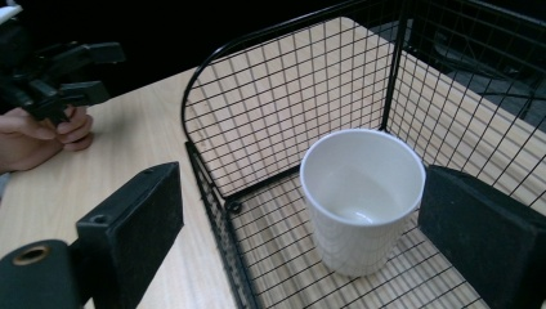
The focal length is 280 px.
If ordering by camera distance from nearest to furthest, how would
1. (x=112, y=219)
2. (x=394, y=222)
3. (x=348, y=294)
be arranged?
(x=112, y=219)
(x=394, y=222)
(x=348, y=294)

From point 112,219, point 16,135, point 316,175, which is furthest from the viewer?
point 16,135

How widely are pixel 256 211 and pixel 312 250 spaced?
68 mm

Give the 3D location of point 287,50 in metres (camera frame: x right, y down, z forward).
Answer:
(0.026, -0.180, 0.486)

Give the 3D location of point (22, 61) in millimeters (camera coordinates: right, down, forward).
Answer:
(-281, -105, 312)

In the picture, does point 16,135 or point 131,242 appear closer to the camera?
point 131,242

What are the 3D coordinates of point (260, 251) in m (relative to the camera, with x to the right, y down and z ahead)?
(-0.011, 0.091, 0.261)

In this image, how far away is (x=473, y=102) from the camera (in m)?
0.34

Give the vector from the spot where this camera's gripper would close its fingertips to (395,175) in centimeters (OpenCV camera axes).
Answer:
(7.8, 0.9, 8.4)

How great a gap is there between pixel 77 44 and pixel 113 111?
0.11 m

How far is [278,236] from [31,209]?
0.31 m

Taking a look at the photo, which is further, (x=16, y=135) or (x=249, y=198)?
(x=16, y=135)

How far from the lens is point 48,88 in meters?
0.30

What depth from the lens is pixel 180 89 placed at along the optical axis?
1.507 ft

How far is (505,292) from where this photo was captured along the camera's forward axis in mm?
64

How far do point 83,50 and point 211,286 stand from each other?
0.33 m

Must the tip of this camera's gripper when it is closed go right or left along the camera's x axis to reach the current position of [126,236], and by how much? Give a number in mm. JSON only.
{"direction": "left", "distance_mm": 41}

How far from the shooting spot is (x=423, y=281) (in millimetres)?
225

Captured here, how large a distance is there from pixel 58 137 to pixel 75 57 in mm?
108

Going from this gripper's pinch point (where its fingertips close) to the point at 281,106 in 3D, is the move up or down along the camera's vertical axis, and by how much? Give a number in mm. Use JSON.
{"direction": "up", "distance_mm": 74}

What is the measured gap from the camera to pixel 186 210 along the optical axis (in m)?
0.30

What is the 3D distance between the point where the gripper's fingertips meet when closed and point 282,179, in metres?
0.20

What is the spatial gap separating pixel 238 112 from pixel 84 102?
184mm

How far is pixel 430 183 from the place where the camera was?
8.9cm

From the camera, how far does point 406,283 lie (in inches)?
8.86

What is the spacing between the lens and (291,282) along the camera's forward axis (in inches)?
9.41
